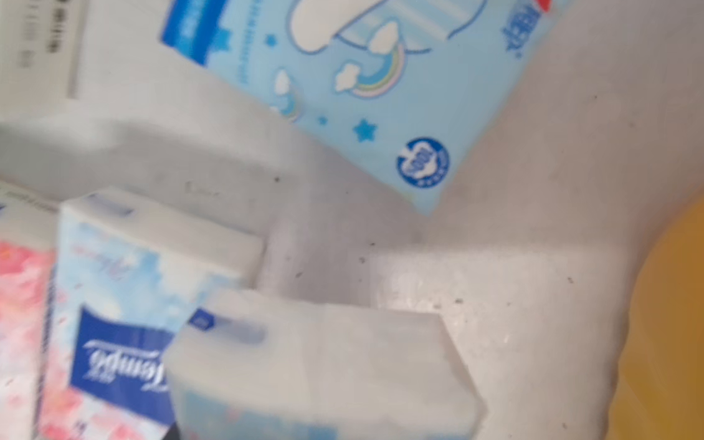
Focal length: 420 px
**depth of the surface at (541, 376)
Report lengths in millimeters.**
139 mm or so.

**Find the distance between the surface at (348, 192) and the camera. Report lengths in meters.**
Estimated at 0.122 m.

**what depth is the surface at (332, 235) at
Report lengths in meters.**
It's roughly 0.127 m from the lens.

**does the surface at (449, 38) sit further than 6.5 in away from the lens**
No.

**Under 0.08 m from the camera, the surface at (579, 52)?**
No.

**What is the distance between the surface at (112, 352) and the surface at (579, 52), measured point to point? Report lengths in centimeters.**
Around 14.1 cm.

